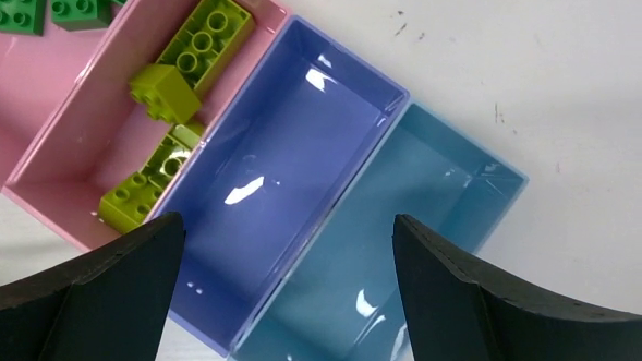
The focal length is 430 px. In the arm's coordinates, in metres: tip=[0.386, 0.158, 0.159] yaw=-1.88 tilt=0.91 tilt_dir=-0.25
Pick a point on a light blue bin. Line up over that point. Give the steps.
Light blue bin: at (350, 249)
Going straight down, the gripper lands at: (309, 205)
Offset right in the image ≈ 0.027 m
Offset up in the image ≈ -0.029 m
Image right, in the arm's axes = (cos(yaw), sin(yaw)) = (cos(-1.88), sin(-1.88)) = (-0.304, -0.953)
Image up, in the arm's axes = (-sin(yaw), cos(yaw)) = (0.953, -0.304)
Move = offset right × image right + offset up × image up = 0.027 × (-0.304, -0.953) + (-0.029) × (0.953, -0.304) = (-0.036, -0.017) m
Target = tip + move = (0.386, 0.158) + (-0.036, -0.017) = (0.350, 0.141) m
Length of the move = √((-0.036)² + (-0.017)²) = 0.040 m
Lined up already (within 0.02 m)? 0.040 ≥ 0.02, so no
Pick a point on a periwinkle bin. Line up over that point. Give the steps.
Periwinkle bin: at (271, 184)
Going straight down, the gripper lands at: (309, 205)
Offset right in the image ≈ -0.025 m
Offset up in the image ≈ 0.014 m
Image right, in the arm's axes = (cos(yaw), sin(yaw)) = (cos(-1.88), sin(-1.88)) = (-0.304, -0.953)
Image up, in the arm's axes = (-sin(yaw), cos(yaw)) = (0.953, -0.304)
Move = offset right × image right + offset up × image up = -0.025 × (-0.304, -0.953) + 0.014 × (0.953, -0.304) = (0.021, 0.020) m
Target = tip + move = (0.386, 0.158) + (0.021, 0.020) = (0.407, 0.178) m
Length of the move = √(0.021² + 0.020²) = 0.029 m
Lined up already (within 0.02 m)? 0.029 ≥ 0.02, so no
